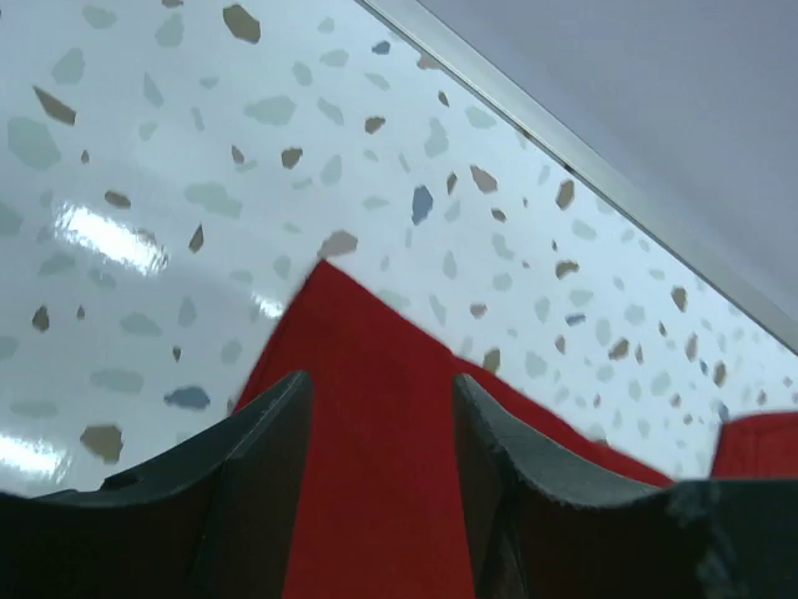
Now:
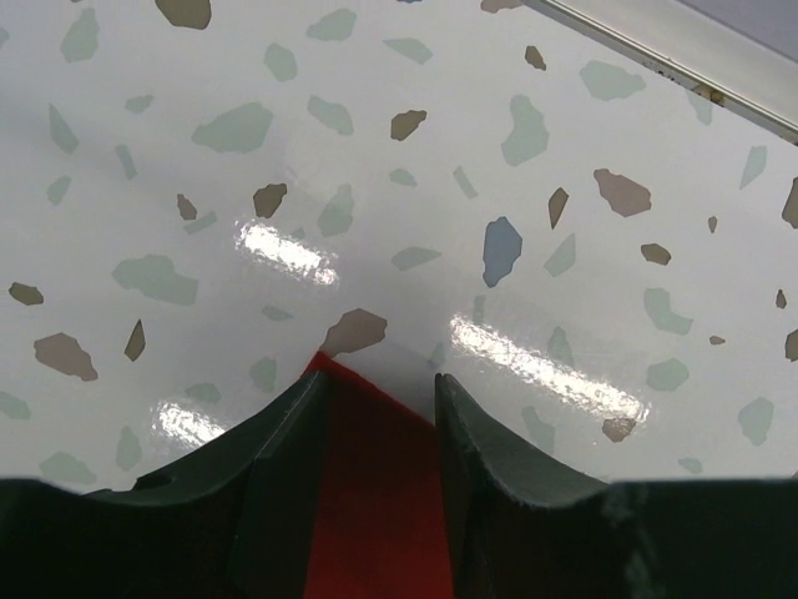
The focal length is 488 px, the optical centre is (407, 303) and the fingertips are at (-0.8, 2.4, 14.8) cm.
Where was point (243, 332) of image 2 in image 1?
[270, 239]
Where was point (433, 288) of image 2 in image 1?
[384, 222]
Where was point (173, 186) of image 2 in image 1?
[229, 140]
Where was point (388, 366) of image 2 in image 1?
[359, 266]
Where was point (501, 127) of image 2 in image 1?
[424, 134]
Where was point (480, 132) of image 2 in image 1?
[413, 135]
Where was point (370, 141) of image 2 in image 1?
[353, 131]
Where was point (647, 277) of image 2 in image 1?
[494, 228]
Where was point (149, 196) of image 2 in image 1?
[212, 144]
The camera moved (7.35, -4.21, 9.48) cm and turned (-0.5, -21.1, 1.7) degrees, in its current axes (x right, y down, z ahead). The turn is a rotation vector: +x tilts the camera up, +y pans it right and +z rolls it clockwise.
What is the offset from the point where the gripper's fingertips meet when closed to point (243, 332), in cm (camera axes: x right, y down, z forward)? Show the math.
Same point in image 1: (270, 239)
Lens distortion: small
Corrected for the turn = (270, 239) rotated by (0.5, 21.1, -1.7) degrees = (451, 238)
Shift in x = 451 - 243 = 208 px
Pixels from centre = 451 - 407 = 44 px
Depth = (focal length * move right - pixels from centre * move ahead) / shift = (488 * 7.35 - 44 * 9.48) / 208 = (3586.8 - 417.12) / 208 = 3169.68 / 208 = 15.2 cm
Right of the camera = (x - centre x) * depth / focal length = (243 - 407) * 15.2 / 488 = -5.1 cm
Down from the camera = (y - centre y) * depth / focal length = (332 - 303) * 15.2 / 488 = 0.9 cm
Offset = (right, down, depth) - fingertips = (-5.1, 0.9, 15.2) - (-0.8, 2.4, 14.8) = (-4.3, -1.5, 0.4) cm
If I closed now, would that point be between the fingertips? maybe
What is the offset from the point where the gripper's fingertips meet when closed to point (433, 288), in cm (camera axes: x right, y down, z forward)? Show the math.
Same point in image 1: (384, 222)
Lens distortion: small
Corrected for the turn = (384, 222) rotated by (0.5, 21.1, -1.7) degrees = (567, 211)
Shift in x = 567 - 433 = 134 px
Pixels from centre = 567 - 407 = 160 px
Depth = (focal length * move right - pixels from centre * move ahead) / shift = (488 * 7.35 - 160 * 9.48) / 134 = (3586.8 - 1516.8) / 134 = 2070 / 134 = 15.4 cm
Right of the camera = (x - centre x) * depth / focal length = (433 - 407) * 15.4 / 488 = 0.8 cm
Down from the camera = (y - centre y) * depth / focal length = (288 - 303) * 15.4 / 488 = -0.5 cm
Offset = (right, down, depth) - fingertips = (0.8, -0.5, 15.4) - (-0.8, 2.4, 14.8) = (1.6, -2.9, 0.6) cm
If I closed now, would that point be between the fingertips? no
